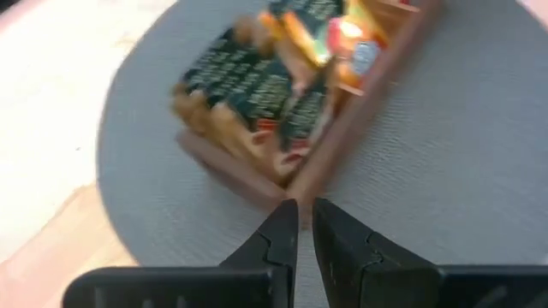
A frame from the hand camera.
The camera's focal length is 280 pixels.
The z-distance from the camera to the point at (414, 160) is 19.3 cm.
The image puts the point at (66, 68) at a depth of 29.6 cm.
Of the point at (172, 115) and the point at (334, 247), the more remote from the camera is the point at (172, 115).
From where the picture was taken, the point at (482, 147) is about 18.8 cm away.
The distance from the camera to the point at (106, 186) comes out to 22.3 cm.
